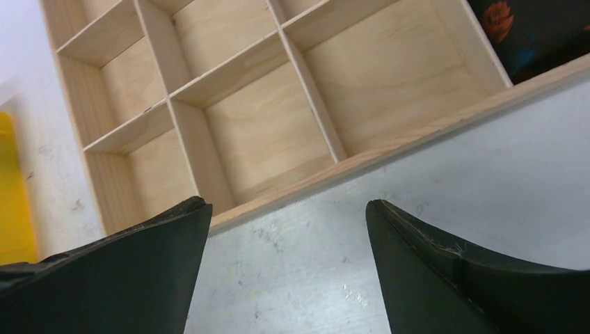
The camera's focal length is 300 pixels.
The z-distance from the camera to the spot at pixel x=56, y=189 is 36.4 centimetres.
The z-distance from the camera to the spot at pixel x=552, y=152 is 20.0 centimetres.
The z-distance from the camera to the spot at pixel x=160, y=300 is 9.6 centimetres.
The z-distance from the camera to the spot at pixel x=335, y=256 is 24.7 centimetres.
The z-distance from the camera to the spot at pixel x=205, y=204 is 14.5 centimetres.
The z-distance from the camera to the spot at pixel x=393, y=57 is 23.5 centimetres.
